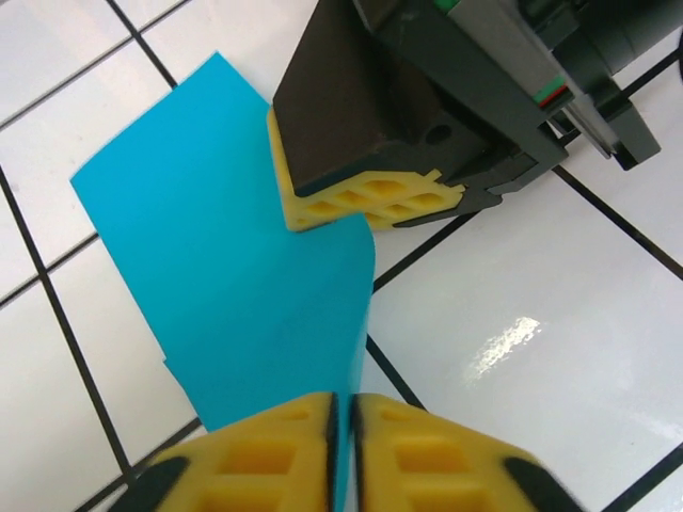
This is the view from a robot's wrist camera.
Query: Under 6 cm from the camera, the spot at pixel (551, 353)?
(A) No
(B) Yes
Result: (A)
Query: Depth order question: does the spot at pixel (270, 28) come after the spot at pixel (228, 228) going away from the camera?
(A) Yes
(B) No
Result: (A)
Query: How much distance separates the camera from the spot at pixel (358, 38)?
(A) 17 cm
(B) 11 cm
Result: (B)
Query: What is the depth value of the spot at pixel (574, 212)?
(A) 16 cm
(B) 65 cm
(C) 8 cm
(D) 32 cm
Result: (A)
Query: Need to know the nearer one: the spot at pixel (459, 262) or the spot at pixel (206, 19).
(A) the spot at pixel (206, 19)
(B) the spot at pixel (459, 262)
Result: (B)
